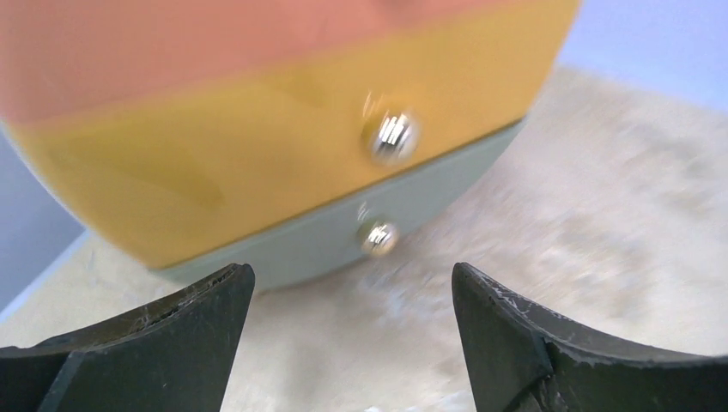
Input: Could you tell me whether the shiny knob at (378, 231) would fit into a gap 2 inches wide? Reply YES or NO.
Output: YES
